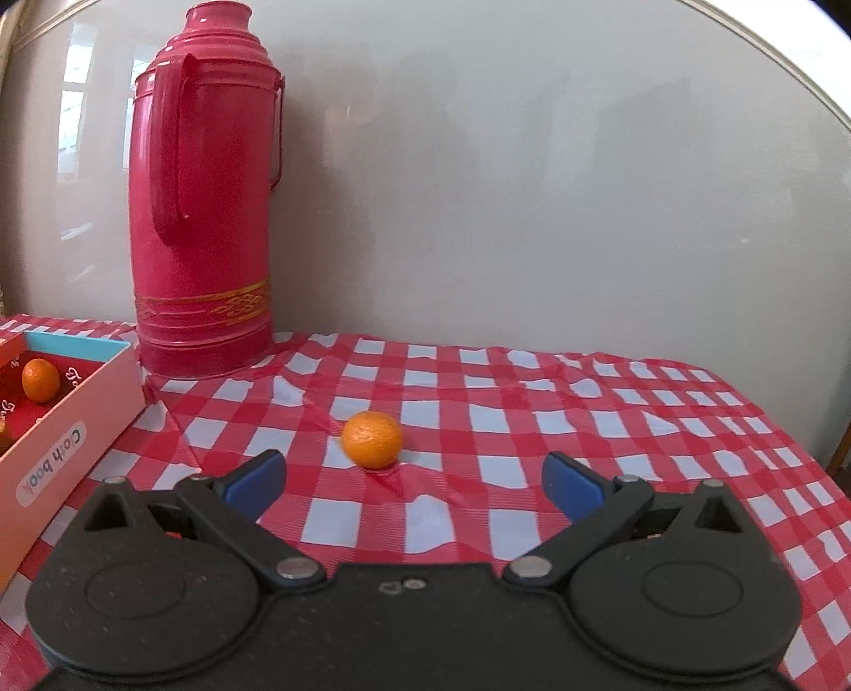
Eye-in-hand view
Q1. Toward which side of the frame must the red flask be moved to get to the orange at (370, 440)? Say left or right.
A1. right

Q2. The box at (105, 392) is fixed in place; which horizontal direction should the orange at (370, 440) be shifted to reach it?
A2. left

Q3. Toward the red flask in the image: is the box at (105, 392) moved up or down?
A3. up

Q4. Given the orange at (370, 440), is the red flask down or up from it in the picture?
A4. up

